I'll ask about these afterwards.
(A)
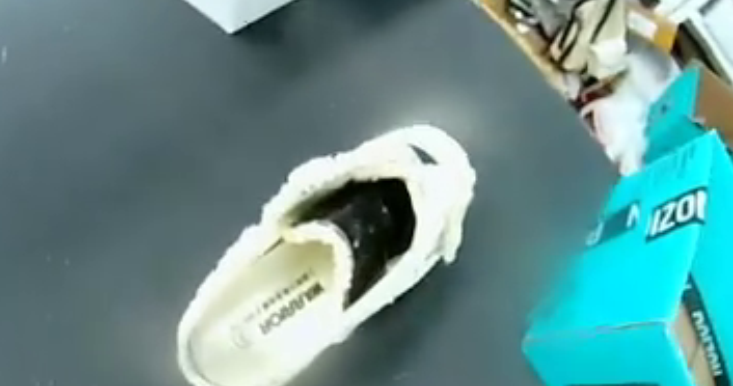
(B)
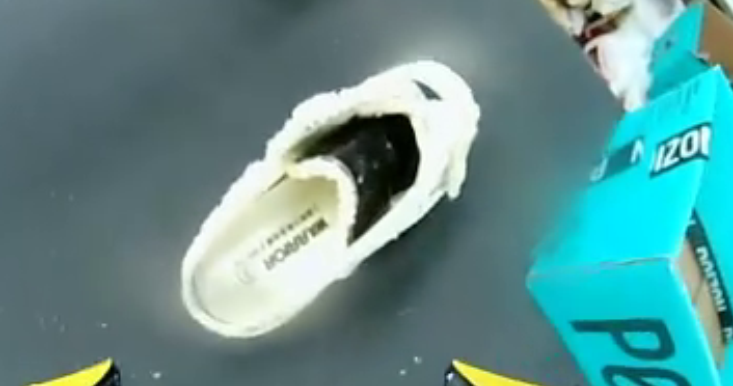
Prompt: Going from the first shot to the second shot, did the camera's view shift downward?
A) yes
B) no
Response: A

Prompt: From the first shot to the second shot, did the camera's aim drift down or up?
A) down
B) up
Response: A

